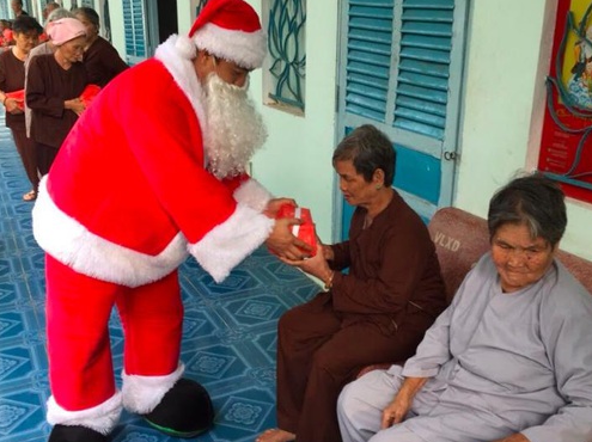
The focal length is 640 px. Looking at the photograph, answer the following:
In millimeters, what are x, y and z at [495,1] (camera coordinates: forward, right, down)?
(2432, 758, -833)

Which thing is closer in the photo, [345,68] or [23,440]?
[23,440]

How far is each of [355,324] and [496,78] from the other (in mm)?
1094

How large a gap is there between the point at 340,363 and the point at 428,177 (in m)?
1.11

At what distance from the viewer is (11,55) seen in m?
5.20

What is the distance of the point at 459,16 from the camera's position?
260 centimetres

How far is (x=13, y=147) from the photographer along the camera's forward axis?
798 centimetres

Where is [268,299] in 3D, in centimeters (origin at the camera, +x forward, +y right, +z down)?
(384, -17, 47)

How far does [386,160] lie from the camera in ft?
7.36

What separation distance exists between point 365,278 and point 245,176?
2.22 ft

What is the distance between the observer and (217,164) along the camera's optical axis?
2341 mm

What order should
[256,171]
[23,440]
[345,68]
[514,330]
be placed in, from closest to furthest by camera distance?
[514,330], [23,440], [345,68], [256,171]

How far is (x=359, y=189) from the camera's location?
7.40 feet

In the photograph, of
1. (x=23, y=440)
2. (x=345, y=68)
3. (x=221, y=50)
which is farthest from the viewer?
(x=345, y=68)

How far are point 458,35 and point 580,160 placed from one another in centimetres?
74

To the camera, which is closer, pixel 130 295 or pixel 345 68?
pixel 130 295

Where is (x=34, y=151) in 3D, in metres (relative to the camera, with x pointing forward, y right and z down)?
(4.86, -1.98, -0.53)

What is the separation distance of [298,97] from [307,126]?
1.40ft

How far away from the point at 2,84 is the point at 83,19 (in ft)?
3.23

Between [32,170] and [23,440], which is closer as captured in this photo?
[23,440]

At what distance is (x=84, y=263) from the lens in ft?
7.01

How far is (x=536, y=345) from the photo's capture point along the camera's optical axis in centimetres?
174

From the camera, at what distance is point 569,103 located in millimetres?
2210
